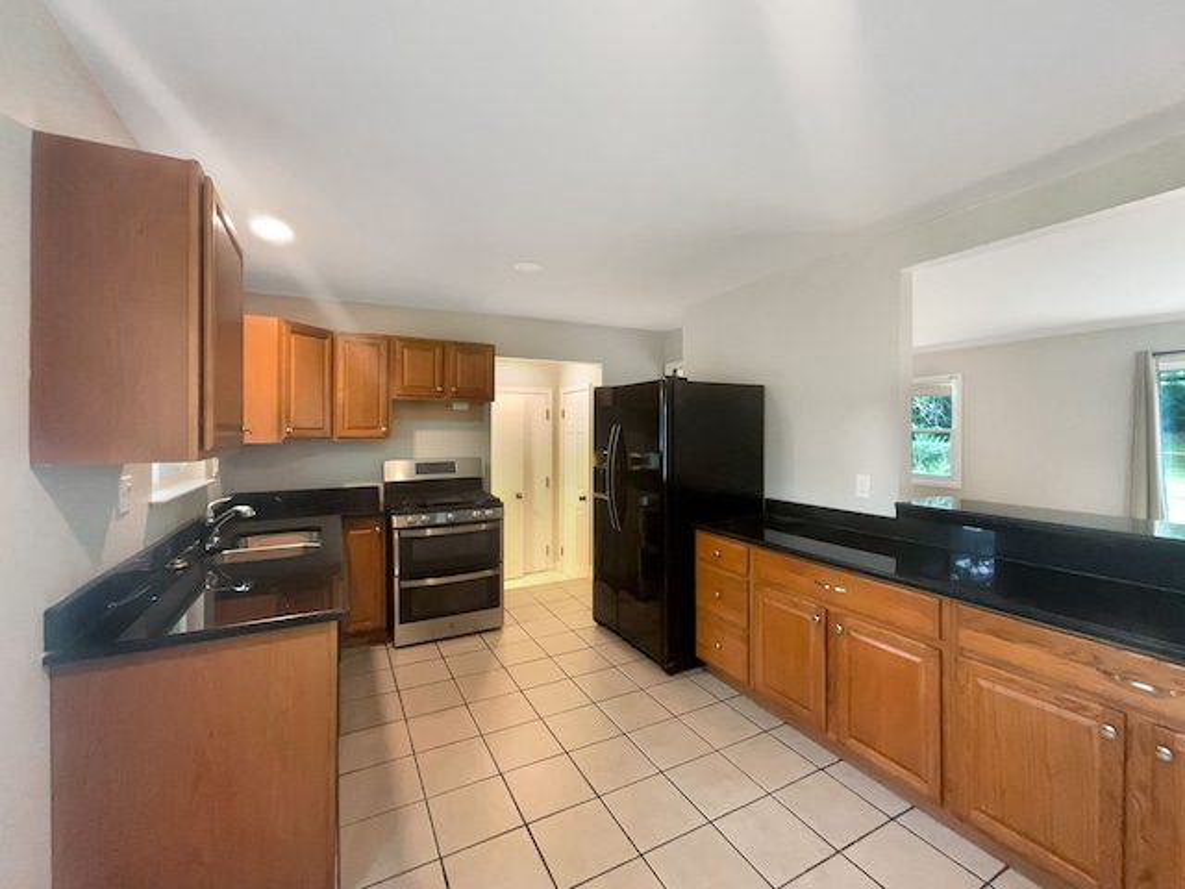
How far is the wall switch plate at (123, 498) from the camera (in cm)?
157.9
